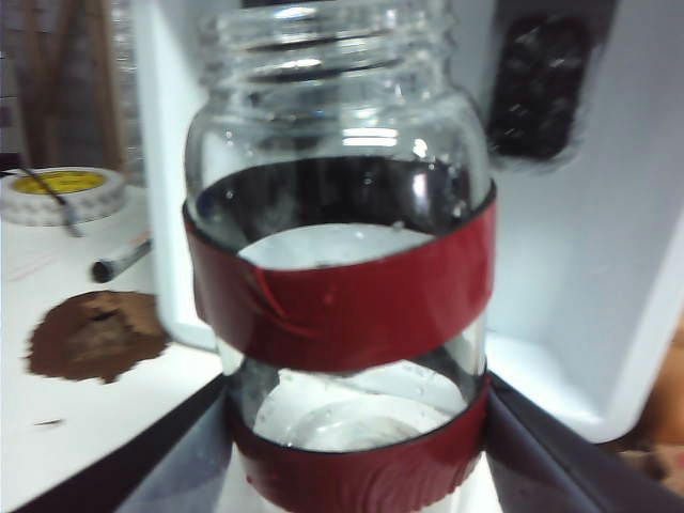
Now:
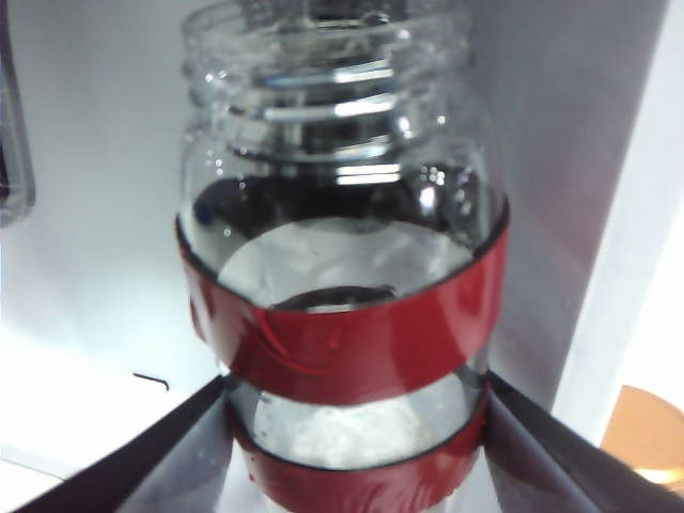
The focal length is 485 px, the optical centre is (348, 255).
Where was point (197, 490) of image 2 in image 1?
on the gripper
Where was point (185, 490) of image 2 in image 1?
on the gripper
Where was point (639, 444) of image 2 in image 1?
out of view
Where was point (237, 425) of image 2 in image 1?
on the gripper
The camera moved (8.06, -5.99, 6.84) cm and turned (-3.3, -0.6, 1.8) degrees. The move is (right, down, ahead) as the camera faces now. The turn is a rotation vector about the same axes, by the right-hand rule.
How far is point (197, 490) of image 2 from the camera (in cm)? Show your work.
In image 1: it moves with the camera, so can't triangulate
Depth by eye ≈ 8.5 cm
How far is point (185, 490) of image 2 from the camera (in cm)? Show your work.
In image 1: it moves with the camera, so can't triangulate
Depth by eye ≈ 8.2 cm
